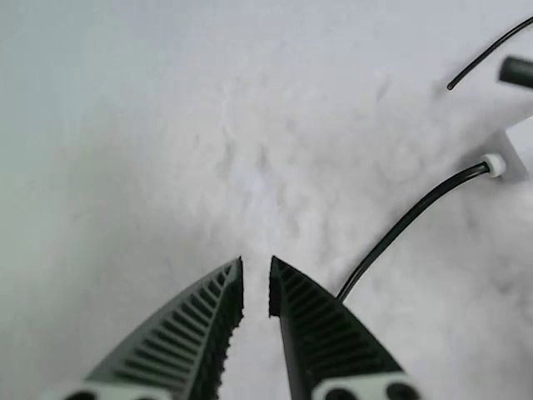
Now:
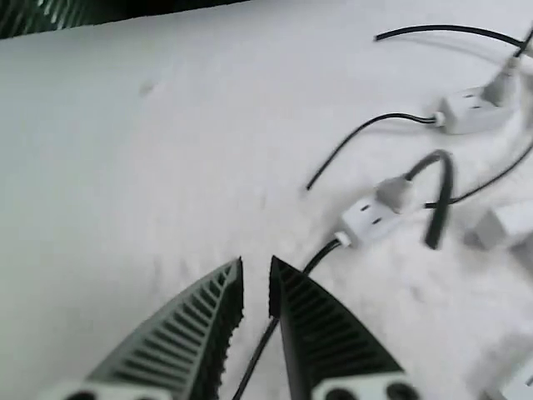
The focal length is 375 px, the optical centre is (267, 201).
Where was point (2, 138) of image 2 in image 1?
out of view
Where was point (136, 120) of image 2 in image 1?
out of view
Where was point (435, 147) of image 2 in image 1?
out of view
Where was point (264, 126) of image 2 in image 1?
out of view
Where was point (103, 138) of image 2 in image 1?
out of view
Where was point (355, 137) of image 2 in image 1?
[530, 27]
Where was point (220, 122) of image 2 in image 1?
out of view
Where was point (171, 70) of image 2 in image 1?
out of view
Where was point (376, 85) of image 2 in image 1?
out of view
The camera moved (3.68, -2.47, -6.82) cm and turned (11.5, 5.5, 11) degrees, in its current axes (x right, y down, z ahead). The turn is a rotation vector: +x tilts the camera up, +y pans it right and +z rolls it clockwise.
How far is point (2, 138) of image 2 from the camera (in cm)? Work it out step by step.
Match in image 1: out of view, so can't triangulate
Depth ≈ 38.0 cm
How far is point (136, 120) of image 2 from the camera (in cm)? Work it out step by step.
Match in image 1: out of view, so can't triangulate
Depth ≈ 35.8 cm
